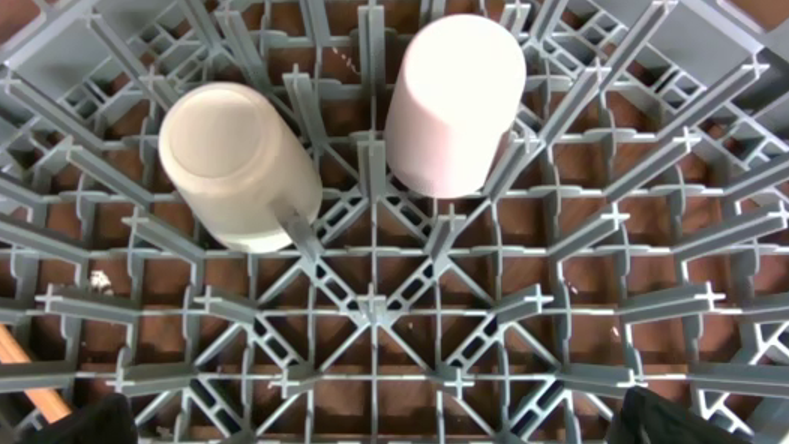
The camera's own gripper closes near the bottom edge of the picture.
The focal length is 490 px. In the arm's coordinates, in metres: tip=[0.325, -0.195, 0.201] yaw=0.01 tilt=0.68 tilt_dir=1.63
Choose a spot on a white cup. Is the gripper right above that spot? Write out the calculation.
White cup: pixel (236, 159)
Where the gripper would land: (380, 396)
Error right in the picture ≈ -0.064 m
Error up in the picture ≈ 0.106 m
Picture right, in the arm's axes = (cos(yaw), sin(yaw)) = (cos(0.01), sin(0.01)) = (1.000, 0.010)
Picture up, in the arm's axes = (-sin(yaw), cos(yaw)) = (-0.010, 1.000)
Move = error right · picture right + error up · picture up = -0.064 · (1.000, 0.010) + 0.106 · (-0.010, 1.000) = (-0.065, 0.105) m
Goal = tip + move = (0.325, -0.195) + (-0.065, 0.105) = (0.260, -0.090) m
Distance to move = √((-0.065)² + 0.105²) = 0.123 m
Lined up (within 0.02 m)? 0.123 ≥ 0.02, so no
